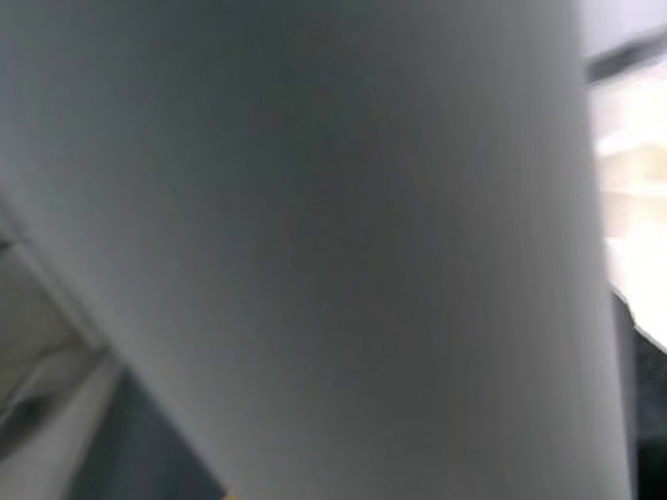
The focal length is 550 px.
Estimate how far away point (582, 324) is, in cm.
6.4
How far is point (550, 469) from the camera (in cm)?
6.9
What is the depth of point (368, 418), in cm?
6.1
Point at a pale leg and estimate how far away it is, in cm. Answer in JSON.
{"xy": [377, 271], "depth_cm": 5.2}
